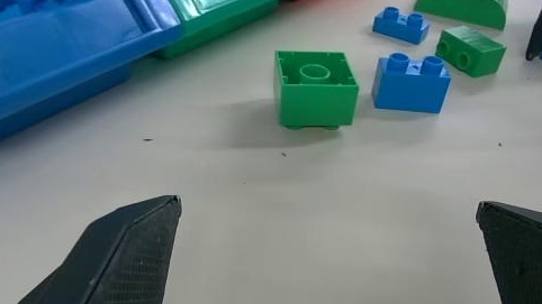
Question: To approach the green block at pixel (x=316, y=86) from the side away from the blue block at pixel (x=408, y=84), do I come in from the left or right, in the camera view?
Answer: left

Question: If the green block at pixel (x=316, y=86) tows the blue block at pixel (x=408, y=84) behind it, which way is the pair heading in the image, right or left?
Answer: left

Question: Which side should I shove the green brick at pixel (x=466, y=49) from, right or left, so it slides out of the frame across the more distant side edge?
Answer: right

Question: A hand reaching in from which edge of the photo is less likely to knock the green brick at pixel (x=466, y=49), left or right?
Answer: left

